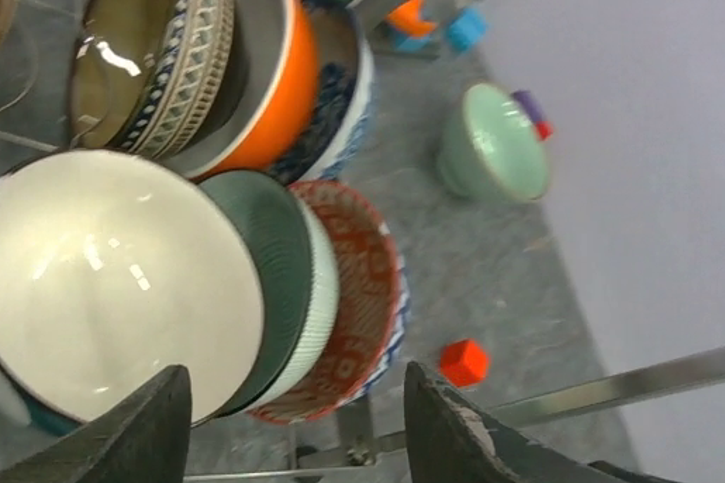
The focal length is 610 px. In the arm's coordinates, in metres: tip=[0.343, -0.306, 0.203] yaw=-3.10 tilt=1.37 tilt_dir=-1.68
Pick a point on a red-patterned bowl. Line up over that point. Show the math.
Red-patterned bowl: at (362, 244)
Where the gripper would land: (67, 482)
Error right in the picture: about 0.074 m
Error up in the picture: about 0.090 m
Picture right, in the arm's axes = (cos(yaw), sin(yaw)) = (cos(-3.10), sin(-3.10)) = (-0.999, -0.042)
Picture up, in the arm's axes = (-sin(yaw), cos(yaw)) = (0.042, -0.999)
Move = error right * picture right + error up * picture up = 0.074 * (-0.999, -0.042) + 0.090 * (0.042, -0.999) = (-0.070, -0.093) m
Target = tip + move = (0.343, -0.306) + (-0.070, -0.093) = (0.273, -0.399) m
Distance to move = sqrt((-0.070)^2 + (-0.093)^2) = 0.116 m
Lined up before the move (within 0.02 m)? 0.116 >= 0.02, so no
